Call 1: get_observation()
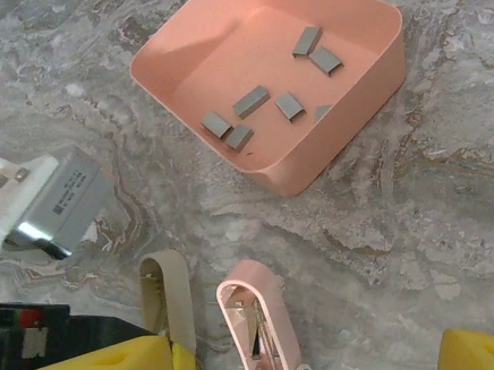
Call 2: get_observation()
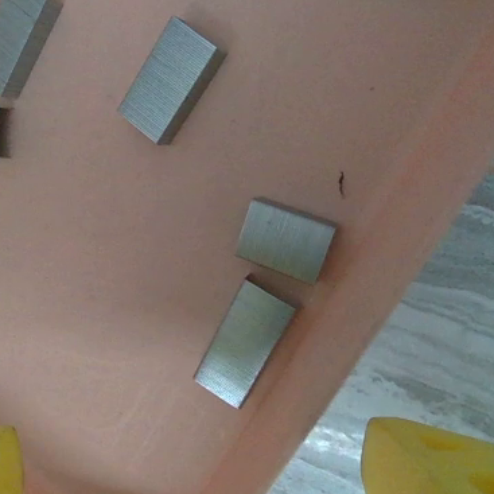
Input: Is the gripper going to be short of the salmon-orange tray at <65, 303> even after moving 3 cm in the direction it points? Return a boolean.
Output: True
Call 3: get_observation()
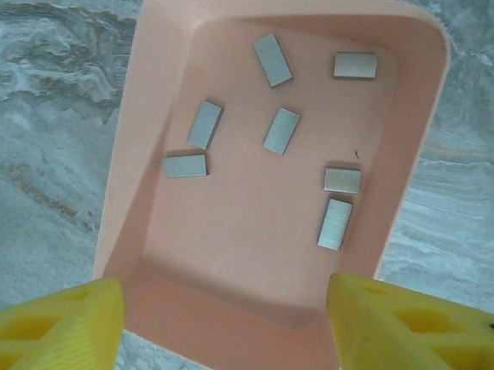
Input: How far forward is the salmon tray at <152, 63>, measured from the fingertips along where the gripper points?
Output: ~11.4 cm.
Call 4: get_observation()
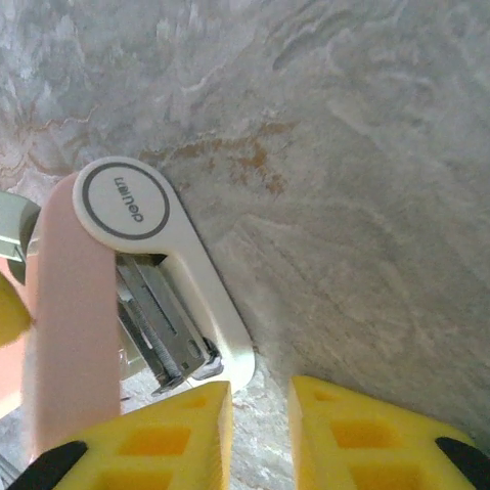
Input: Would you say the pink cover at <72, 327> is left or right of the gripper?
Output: Left.
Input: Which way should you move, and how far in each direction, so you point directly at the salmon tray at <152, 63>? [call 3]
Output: 3.7 cm to the left, then 4.6 cm up.
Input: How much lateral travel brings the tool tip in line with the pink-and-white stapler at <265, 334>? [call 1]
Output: 1.6 cm to the left.
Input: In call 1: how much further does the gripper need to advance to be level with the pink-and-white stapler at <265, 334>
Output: ~8.1 cm.
